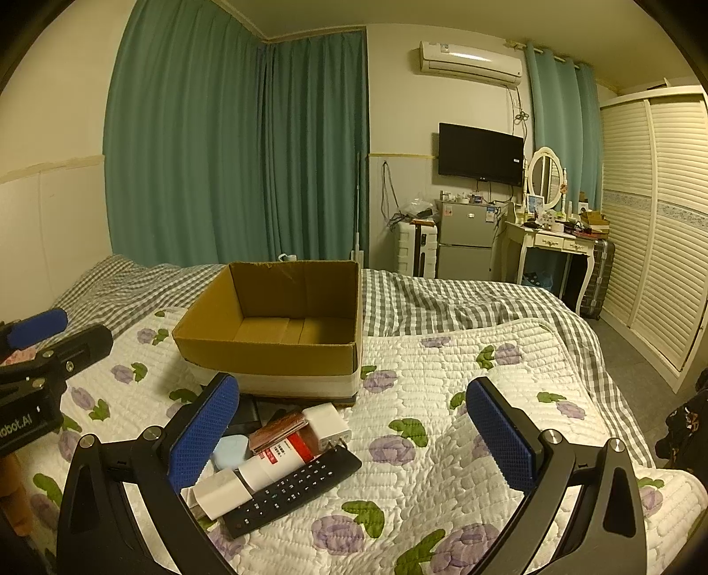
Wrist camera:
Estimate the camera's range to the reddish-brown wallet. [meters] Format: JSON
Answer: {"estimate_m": 0.255}
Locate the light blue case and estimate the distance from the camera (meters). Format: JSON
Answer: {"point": [230, 450], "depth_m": 0.248}
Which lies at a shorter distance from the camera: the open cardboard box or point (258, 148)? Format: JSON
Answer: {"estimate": "open cardboard box"}
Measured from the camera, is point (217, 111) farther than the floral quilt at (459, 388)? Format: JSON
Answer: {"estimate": true}
